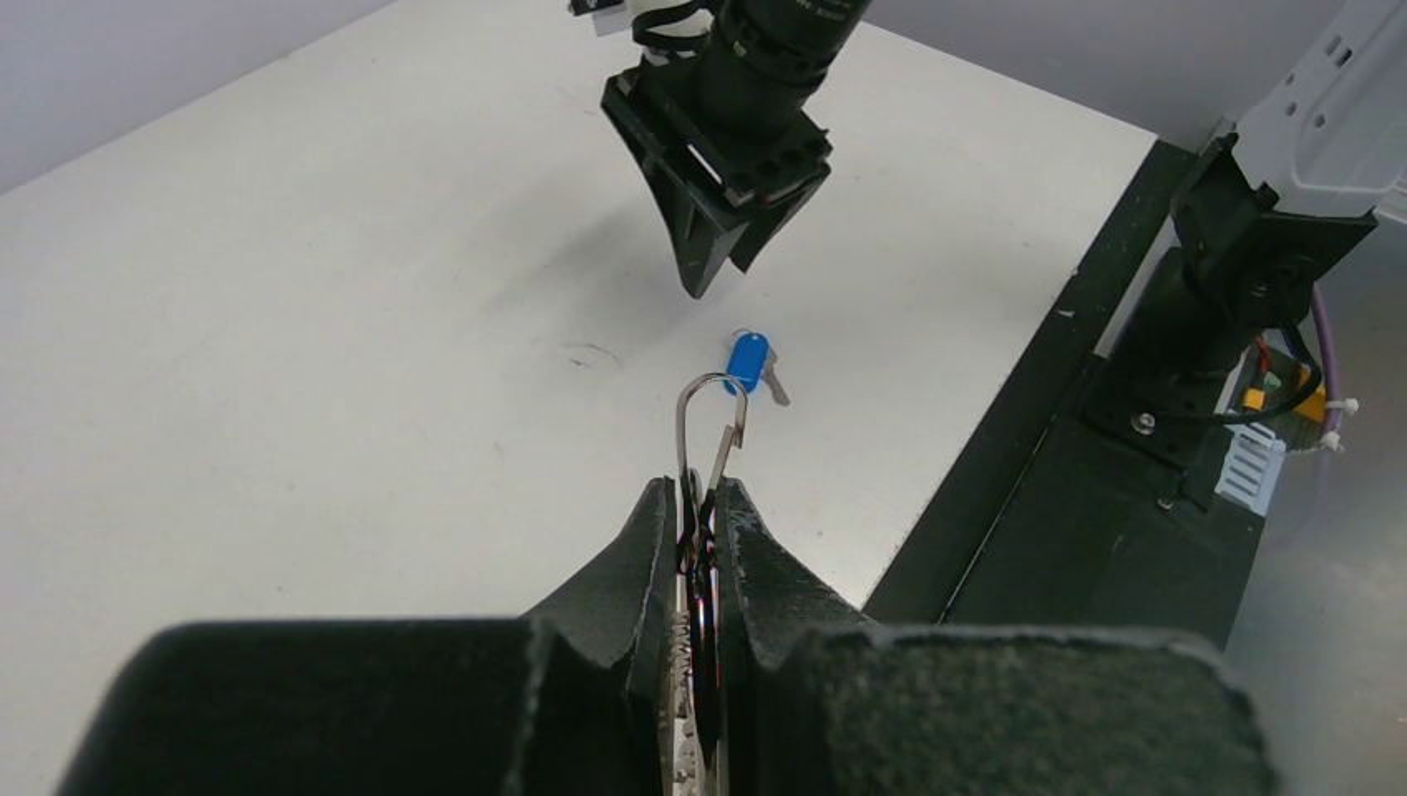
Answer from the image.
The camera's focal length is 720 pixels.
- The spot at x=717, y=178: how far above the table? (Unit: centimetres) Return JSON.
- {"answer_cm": 14}
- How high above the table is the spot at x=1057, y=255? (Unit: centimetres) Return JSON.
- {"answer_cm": 0}
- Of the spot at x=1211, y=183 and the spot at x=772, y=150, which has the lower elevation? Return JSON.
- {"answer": "spot at x=1211, y=183"}
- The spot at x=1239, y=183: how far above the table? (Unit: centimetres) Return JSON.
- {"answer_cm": 14}
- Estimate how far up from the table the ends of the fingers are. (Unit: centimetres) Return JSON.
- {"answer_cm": 25}
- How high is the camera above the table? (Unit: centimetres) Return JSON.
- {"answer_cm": 38}
